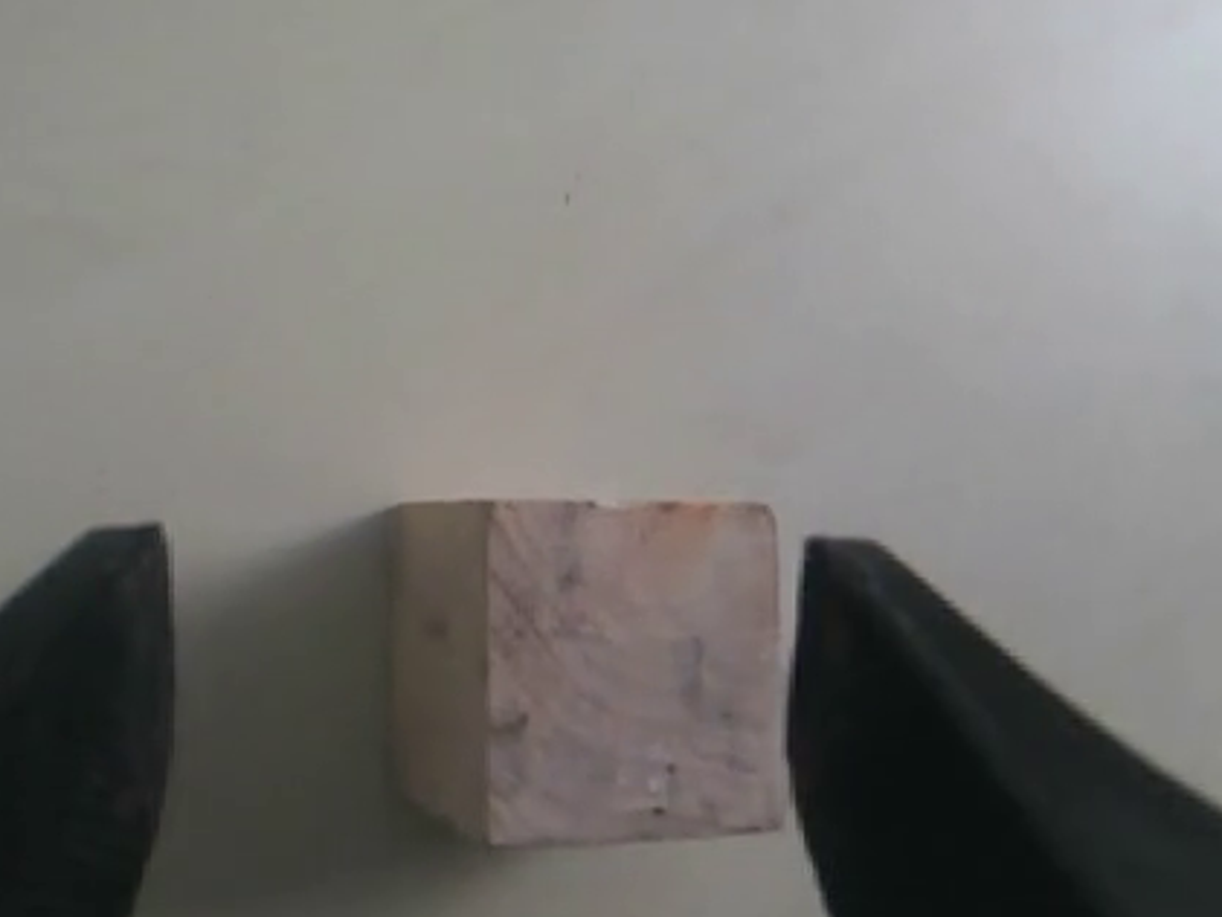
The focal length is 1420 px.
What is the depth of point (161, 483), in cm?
19.4
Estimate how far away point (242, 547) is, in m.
0.196
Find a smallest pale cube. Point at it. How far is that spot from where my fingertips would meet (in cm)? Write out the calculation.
Where the fingertips would meet: pixel (504, 637), depth ≈ 12.0 cm
Smallest pale cube: pixel (590, 697), depth ≈ 16.8 cm
Forward = object depth - fingertip depth = 16.8 - 12.0 = 4.8 cm
Right of the fingertips ≈ 1.1 cm
Down from the fingertips ≈ 2.0 cm
Straight-line distance = sqrt(forward^2 + right^2 + down^2) = sqrt(4.8^2 + 1.1^2 + 2.0^2) = 5.3 cm
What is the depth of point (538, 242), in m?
0.222
